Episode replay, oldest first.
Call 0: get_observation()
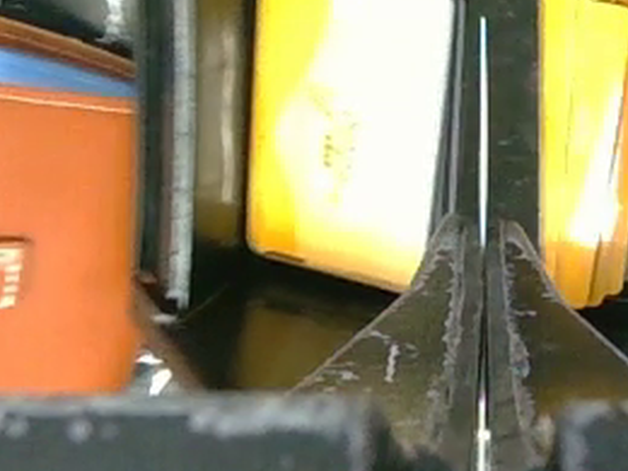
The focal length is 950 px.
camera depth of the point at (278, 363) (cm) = 24.4
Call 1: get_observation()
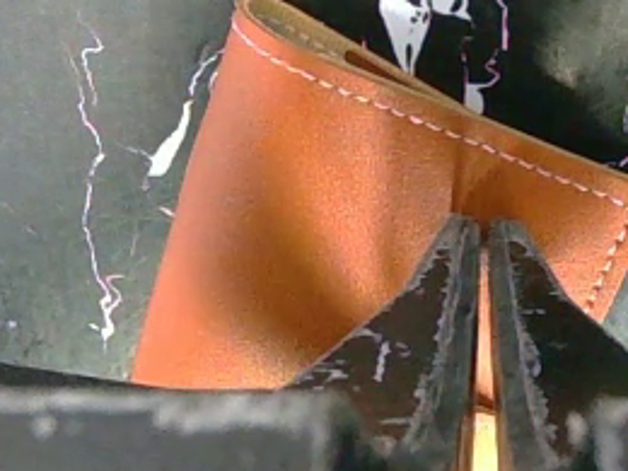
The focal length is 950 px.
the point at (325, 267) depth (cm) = 16.2
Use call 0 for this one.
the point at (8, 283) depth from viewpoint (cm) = 26.9
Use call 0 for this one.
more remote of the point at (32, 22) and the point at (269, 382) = point at (32, 22)
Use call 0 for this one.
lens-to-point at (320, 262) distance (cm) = 27.4
